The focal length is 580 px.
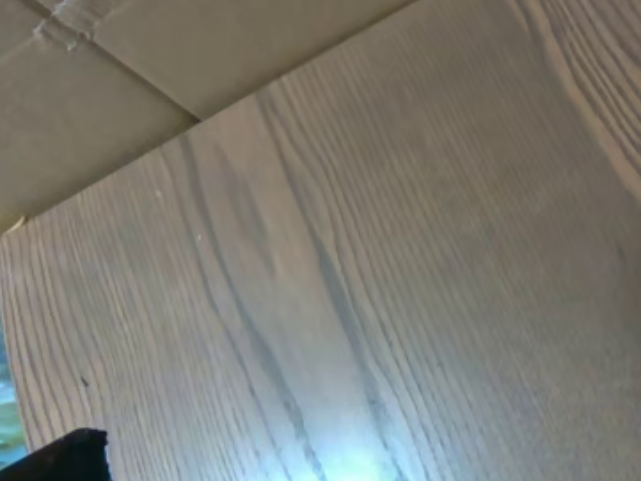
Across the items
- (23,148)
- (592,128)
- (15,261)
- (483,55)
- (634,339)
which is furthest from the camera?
(15,261)

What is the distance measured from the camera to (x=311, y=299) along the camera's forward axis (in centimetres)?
38.1

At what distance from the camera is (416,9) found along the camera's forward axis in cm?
40.7

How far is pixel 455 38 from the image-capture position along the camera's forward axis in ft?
1.282

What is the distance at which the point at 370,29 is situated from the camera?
41.6cm

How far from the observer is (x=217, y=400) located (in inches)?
15.26

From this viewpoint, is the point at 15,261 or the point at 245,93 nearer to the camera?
the point at 245,93

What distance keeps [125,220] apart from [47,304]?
0.289 feet

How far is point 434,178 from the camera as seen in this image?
37.2 cm

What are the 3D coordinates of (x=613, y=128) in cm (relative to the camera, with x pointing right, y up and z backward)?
(17.9, 6.9, -33.8)

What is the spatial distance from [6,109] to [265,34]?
16.8 centimetres

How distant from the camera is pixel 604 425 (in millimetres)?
302

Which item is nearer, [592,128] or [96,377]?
[592,128]

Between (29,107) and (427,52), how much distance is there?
0.853 feet

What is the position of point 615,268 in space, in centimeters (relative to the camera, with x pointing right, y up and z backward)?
(17.1, -1.6, -31.9)

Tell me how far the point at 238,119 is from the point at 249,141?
0.020m

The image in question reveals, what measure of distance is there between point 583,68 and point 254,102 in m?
0.230

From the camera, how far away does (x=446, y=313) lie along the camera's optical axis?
348mm

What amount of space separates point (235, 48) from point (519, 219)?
217 millimetres

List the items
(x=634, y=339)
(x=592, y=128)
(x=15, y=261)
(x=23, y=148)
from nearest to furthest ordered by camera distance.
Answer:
1. (x=634, y=339)
2. (x=592, y=128)
3. (x=23, y=148)
4. (x=15, y=261)

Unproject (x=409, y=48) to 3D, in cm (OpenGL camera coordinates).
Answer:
(6.3, 13.4, -40.1)

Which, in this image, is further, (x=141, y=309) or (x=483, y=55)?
(x=141, y=309)

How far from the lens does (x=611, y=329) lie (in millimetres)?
312
